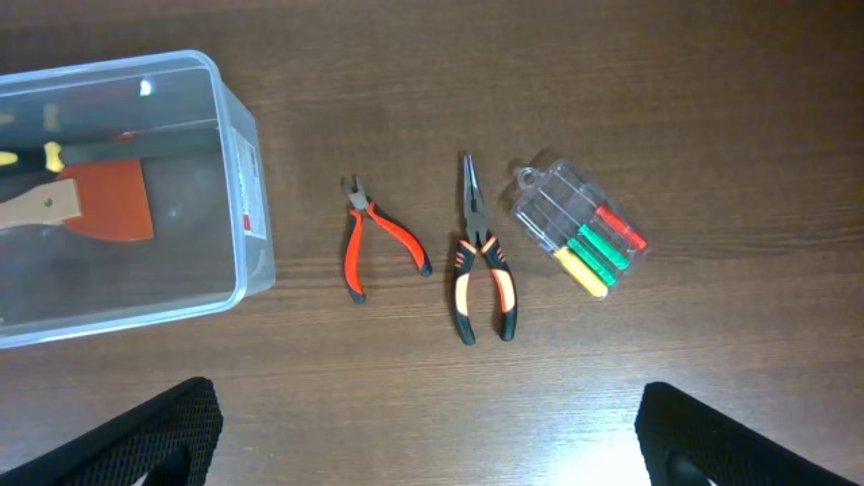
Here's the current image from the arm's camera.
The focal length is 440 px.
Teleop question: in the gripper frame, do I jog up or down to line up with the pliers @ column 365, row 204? Down
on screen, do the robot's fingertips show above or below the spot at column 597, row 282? Below
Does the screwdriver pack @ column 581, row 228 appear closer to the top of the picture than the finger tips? Yes
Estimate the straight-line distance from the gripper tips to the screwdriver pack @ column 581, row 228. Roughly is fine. 331 mm
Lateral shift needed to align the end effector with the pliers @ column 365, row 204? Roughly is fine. Left: 59 mm
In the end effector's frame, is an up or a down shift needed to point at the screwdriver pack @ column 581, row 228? Down
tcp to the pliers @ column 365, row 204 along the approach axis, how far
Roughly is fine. 300 mm
